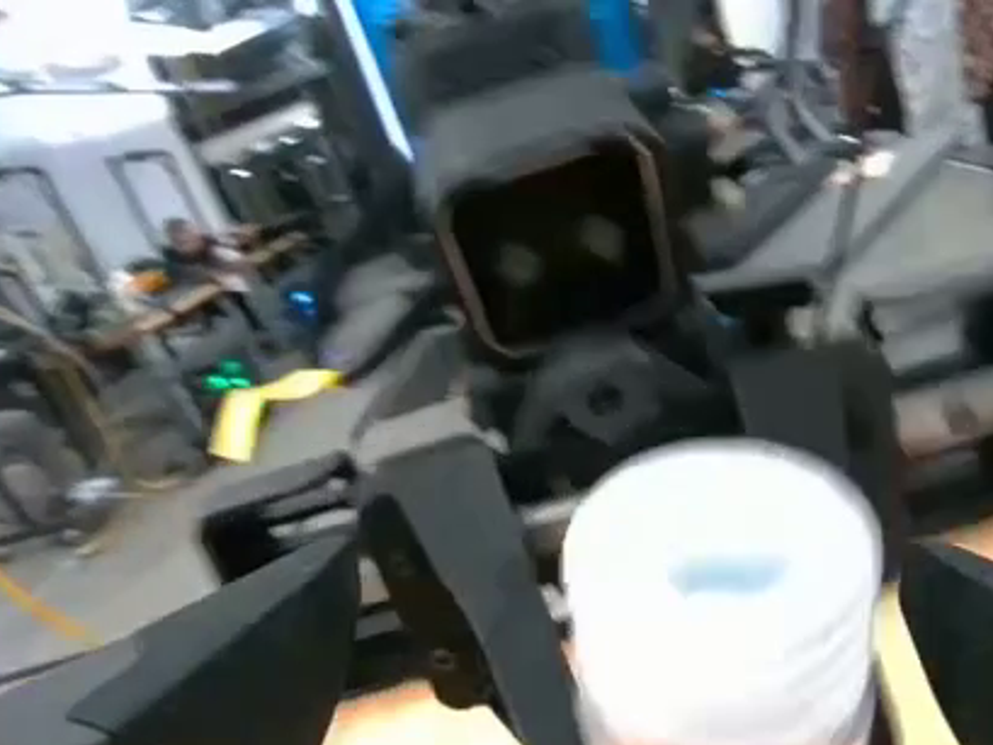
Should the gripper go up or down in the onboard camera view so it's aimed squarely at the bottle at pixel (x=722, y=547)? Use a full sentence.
The gripper, to aim squarely at the bottle, must move in the image up.
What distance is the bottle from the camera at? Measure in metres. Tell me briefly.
The bottle sits 0.081 m from the camera.
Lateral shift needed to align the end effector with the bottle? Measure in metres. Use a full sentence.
Centering the tool tip on the bottle calls for a sideways translation of 0.007 m right.
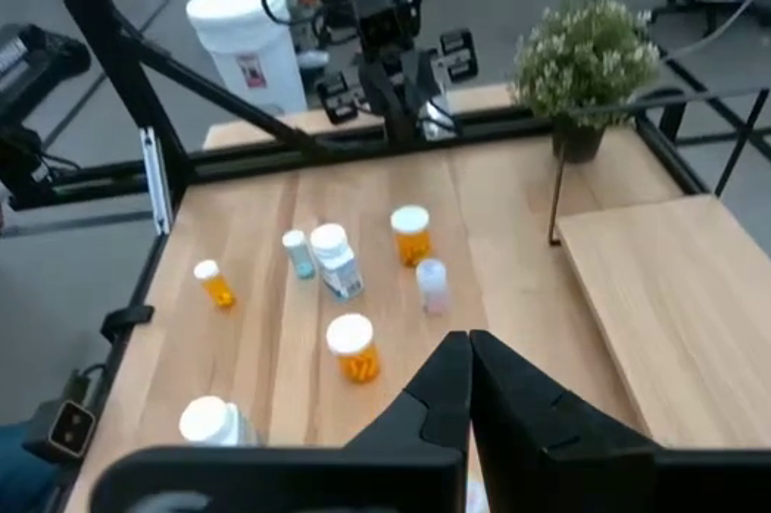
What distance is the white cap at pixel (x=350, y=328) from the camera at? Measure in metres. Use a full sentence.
The white cap at pixel (x=350, y=328) sits 0.460 m from the camera.
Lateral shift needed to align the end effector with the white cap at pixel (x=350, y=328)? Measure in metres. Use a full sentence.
Centering the tool tip on the white cap at pixel (x=350, y=328) calls for a sideways translation of 0.078 m left.
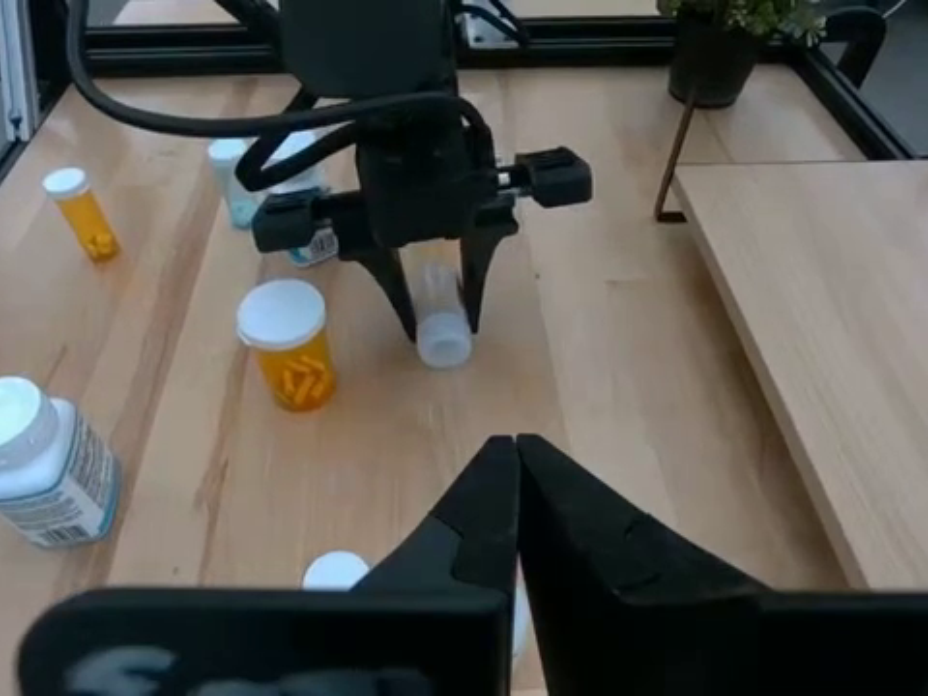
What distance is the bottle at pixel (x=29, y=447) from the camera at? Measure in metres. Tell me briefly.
The bottle at pixel (x=29, y=447) sits 0.263 m from the camera.
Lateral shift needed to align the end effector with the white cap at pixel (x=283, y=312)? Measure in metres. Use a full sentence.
Centering the tool tip on the white cap at pixel (x=283, y=312) calls for a sideways translation of 0.098 m left.
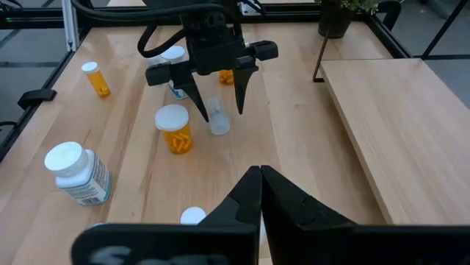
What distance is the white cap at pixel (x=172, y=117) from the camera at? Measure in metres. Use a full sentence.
The white cap at pixel (x=172, y=117) sits 0.325 m from the camera.
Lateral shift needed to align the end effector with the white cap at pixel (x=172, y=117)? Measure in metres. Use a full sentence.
Centering the tool tip on the white cap at pixel (x=172, y=117) calls for a sideways translation of 0.099 m left.
